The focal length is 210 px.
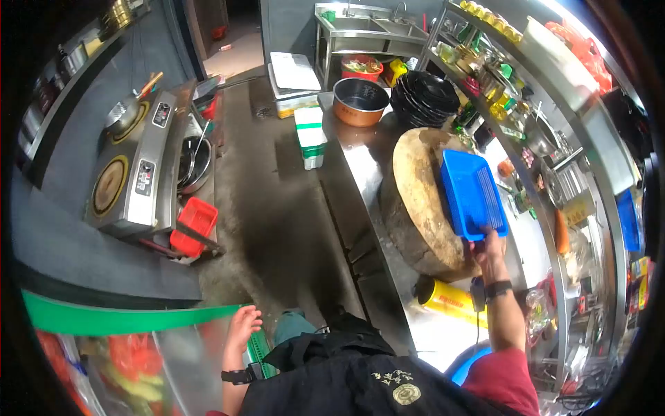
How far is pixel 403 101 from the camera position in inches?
29.03

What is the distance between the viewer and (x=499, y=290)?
34.3 centimetres

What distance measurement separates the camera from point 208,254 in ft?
4.433

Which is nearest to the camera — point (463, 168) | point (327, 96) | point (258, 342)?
point (463, 168)

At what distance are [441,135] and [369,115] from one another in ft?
0.966

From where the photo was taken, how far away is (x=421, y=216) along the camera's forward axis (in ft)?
1.724

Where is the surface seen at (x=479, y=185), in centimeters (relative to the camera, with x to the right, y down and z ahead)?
(46.9, -7.7, 58.0)

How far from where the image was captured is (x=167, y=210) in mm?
643

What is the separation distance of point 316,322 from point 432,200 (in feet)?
3.600

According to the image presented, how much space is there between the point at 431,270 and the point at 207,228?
1.326 m

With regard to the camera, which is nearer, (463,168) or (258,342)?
(463,168)

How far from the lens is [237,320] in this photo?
1.383ft

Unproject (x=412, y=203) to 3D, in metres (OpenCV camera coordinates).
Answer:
(0.203, -0.015, 0.538)

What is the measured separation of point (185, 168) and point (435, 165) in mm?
1520

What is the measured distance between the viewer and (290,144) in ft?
5.715

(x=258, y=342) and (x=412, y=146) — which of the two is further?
(x=258, y=342)

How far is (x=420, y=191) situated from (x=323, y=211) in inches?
41.61

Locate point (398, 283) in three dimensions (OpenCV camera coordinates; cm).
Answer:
(19.8, 23.4, 62.5)

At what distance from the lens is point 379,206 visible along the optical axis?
710 millimetres

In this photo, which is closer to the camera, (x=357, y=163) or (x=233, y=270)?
(x=357, y=163)

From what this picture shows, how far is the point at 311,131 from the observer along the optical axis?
4.844ft

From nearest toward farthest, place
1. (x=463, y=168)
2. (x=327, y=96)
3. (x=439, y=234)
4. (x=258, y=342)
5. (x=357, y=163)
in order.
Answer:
(x=439, y=234)
(x=463, y=168)
(x=357, y=163)
(x=327, y=96)
(x=258, y=342)

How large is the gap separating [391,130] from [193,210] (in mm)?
1301
